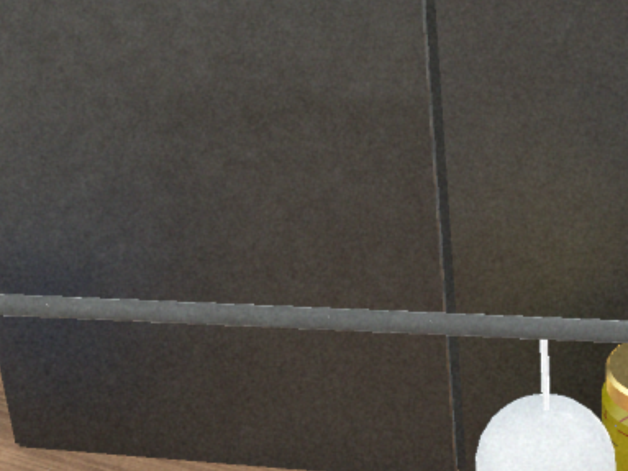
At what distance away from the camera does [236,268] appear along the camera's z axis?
1196 mm

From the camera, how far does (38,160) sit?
1.19 m

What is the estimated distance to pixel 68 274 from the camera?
1226 mm

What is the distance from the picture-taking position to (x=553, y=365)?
1211 mm

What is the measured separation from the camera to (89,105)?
3.795ft

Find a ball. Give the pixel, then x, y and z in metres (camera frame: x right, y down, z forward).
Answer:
[545, 465], at (0.107, 0.106, 1.008)

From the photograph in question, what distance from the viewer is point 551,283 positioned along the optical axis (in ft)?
3.87
